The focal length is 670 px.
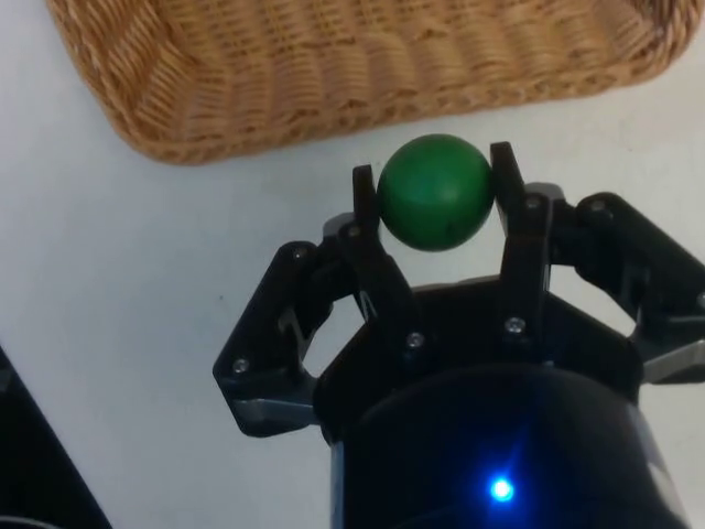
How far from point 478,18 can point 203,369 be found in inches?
13.06

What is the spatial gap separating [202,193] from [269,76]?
107mm

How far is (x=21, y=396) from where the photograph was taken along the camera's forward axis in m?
0.56

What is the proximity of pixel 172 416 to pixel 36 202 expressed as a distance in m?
0.21

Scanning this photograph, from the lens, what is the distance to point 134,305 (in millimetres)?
498

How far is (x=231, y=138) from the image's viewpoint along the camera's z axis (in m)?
0.35

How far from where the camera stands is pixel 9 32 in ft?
1.27

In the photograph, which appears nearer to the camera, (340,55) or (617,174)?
(340,55)

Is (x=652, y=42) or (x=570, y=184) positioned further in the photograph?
(x=570, y=184)

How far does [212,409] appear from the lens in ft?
1.83

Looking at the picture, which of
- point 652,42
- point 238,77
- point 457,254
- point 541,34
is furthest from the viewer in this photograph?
point 457,254

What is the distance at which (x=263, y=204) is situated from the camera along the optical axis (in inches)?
17.52

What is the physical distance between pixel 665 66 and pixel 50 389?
49.7cm

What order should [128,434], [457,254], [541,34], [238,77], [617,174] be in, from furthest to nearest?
[128,434]
[457,254]
[617,174]
[238,77]
[541,34]

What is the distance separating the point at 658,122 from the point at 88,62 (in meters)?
0.32

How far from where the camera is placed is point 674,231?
44.2cm

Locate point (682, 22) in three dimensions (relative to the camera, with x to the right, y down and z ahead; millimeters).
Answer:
(152, -117, 312)

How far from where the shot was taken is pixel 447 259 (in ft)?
1.52

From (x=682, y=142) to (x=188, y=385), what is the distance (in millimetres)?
395

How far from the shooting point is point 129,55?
0.34m

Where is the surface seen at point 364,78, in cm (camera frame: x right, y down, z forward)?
(0.5, -10.3, 34.9)

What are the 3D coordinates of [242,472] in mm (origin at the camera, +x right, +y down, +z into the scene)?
(-100, 175, 603)

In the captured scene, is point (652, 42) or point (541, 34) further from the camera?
point (541, 34)
